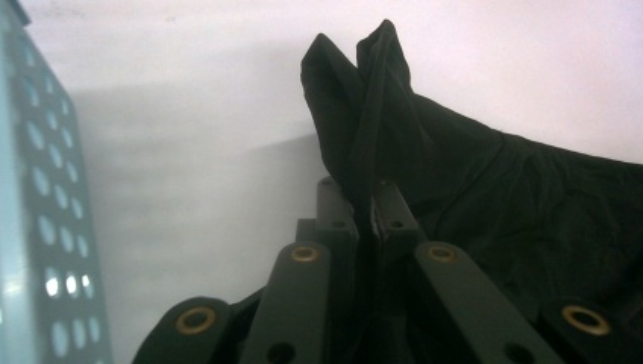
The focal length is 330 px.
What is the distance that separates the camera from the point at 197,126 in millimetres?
175

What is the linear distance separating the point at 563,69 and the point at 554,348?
327 millimetres

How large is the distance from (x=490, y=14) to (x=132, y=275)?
329 millimetres

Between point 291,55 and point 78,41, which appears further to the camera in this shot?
point 291,55

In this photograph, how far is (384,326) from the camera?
0.079 m

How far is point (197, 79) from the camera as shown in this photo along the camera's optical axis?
183 mm

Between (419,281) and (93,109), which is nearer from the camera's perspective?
(419,281)

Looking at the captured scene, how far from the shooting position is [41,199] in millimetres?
87

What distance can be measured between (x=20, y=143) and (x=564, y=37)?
1.323 ft

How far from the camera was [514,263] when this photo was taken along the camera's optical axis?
0.711ft

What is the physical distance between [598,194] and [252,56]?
28.0cm

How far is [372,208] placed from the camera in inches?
3.80

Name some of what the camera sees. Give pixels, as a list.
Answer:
- black fabric (364, 114)

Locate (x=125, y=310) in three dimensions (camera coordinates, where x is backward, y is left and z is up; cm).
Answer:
(-14.1, 8.5, -5.5)

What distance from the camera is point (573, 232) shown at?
240mm

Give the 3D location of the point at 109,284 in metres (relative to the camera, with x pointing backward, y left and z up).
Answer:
(-0.141, 0.092, -0.044)

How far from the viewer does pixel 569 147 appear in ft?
0.868

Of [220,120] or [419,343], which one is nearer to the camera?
[419,343]
